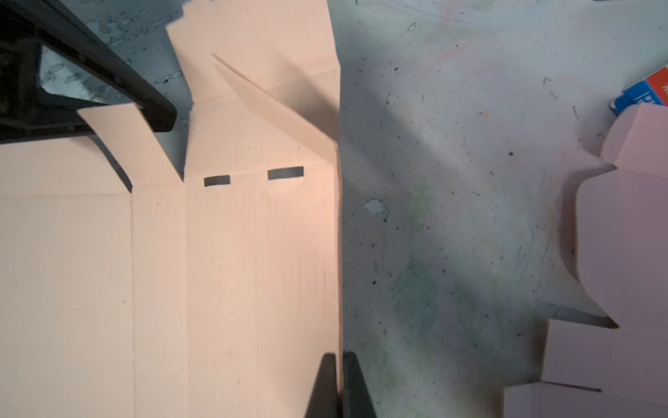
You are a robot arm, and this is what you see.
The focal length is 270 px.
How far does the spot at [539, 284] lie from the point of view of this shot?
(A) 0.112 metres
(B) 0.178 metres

B

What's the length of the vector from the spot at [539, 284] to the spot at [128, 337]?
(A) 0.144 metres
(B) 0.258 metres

B

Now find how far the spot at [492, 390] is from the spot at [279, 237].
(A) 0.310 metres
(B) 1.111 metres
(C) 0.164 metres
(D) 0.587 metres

C

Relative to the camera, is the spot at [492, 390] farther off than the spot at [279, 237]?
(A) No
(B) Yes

B

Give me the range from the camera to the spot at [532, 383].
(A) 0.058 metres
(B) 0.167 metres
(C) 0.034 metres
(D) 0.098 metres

B

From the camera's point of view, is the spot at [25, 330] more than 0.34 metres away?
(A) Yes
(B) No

B

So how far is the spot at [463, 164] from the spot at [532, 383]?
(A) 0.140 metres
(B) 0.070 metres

A

